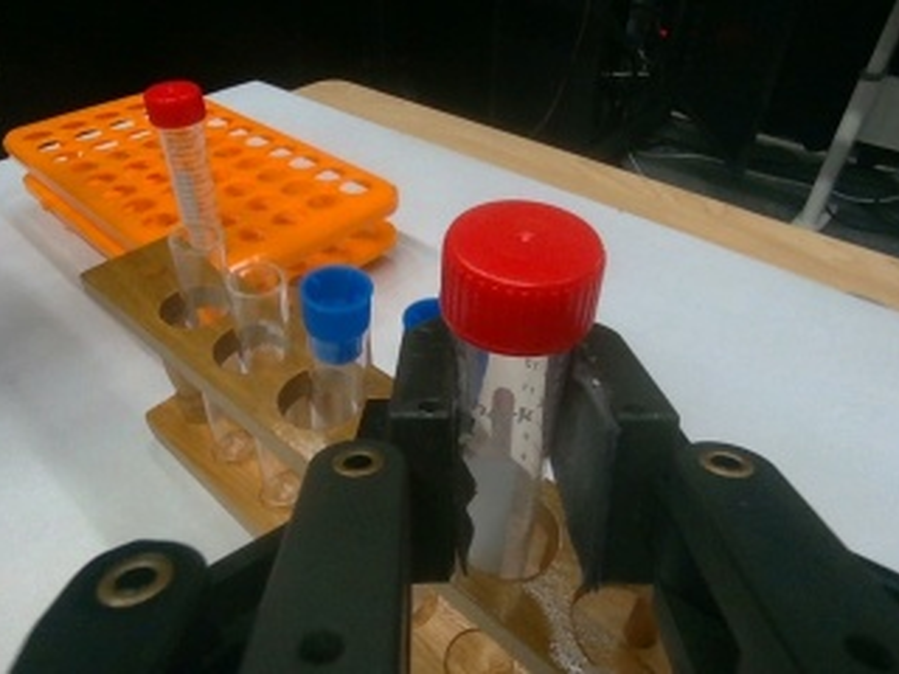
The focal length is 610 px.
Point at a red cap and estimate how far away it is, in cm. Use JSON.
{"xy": [523, 251], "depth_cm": 6.6}
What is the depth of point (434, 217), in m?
0.398
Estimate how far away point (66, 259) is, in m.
0.358
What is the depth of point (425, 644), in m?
0.180
